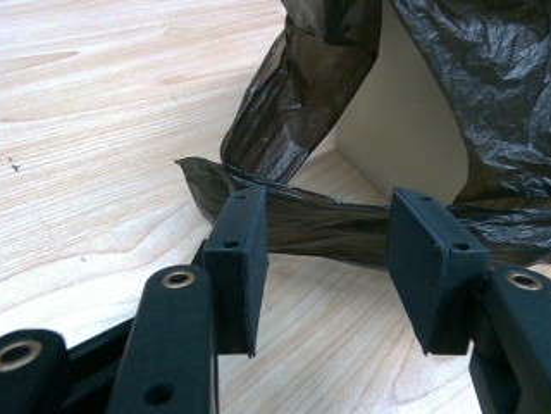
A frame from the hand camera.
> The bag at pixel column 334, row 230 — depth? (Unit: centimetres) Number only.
12.8
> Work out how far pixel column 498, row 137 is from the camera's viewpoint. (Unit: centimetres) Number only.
10.3
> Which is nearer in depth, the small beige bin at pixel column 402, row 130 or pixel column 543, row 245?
pixel column 543, row 245
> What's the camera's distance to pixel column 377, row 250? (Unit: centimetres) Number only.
13.3
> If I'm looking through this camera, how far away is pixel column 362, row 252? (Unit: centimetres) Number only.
13.7
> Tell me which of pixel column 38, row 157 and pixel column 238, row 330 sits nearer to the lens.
pixel column 238, row 330
